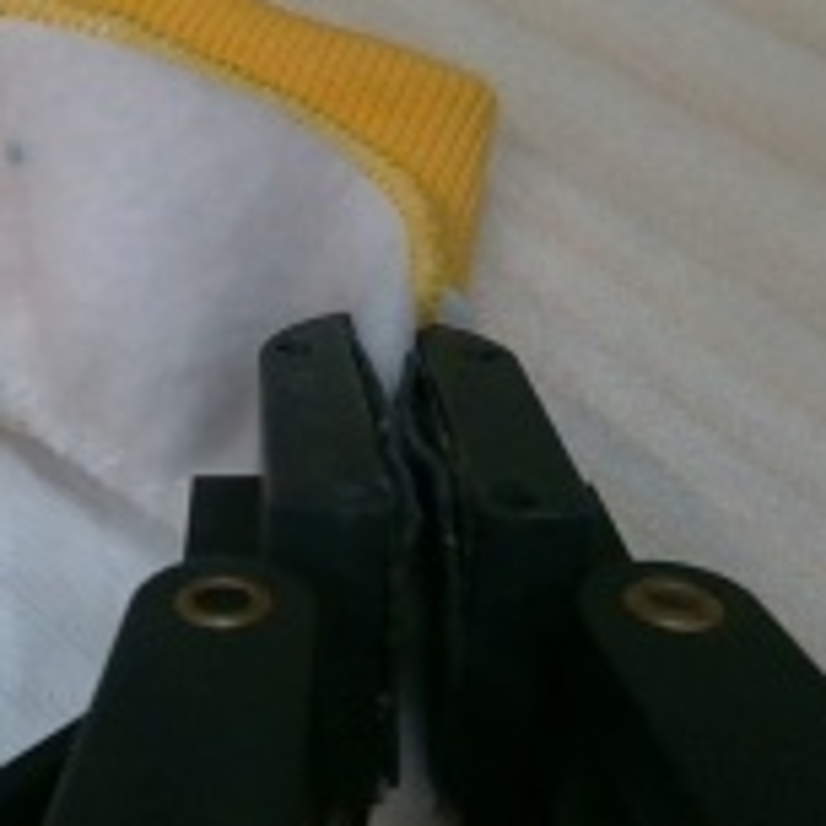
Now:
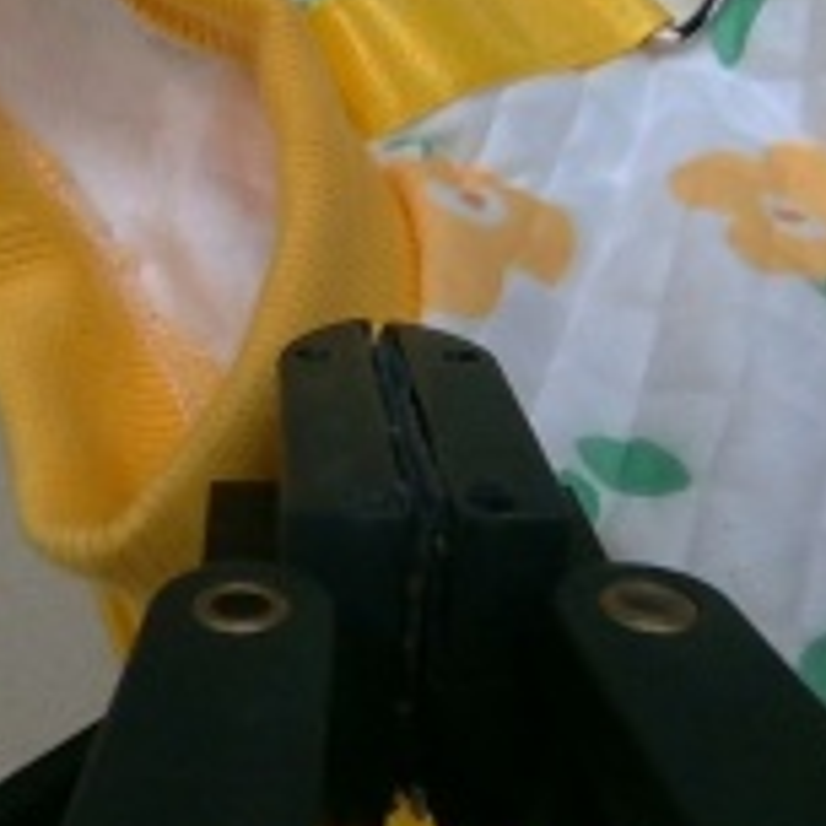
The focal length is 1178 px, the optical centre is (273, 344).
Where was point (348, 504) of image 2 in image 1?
on the gripper
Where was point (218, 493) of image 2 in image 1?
on the gripper
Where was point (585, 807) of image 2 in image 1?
on the gripper
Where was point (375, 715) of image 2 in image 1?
on the gripper
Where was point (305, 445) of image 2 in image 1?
on the gripper
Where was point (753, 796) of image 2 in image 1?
on the gripper
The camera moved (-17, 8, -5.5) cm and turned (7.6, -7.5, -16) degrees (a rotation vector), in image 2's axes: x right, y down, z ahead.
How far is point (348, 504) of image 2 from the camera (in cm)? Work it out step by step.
Same point in image 1: it moves with the camera, so can't triangulate
Depth by eye ≈ 7.4 cm
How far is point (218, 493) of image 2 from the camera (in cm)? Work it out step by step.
Same point in image 1: it moves with the camera, so can't triangulate
Depth by eye ≈ 8.6 cm
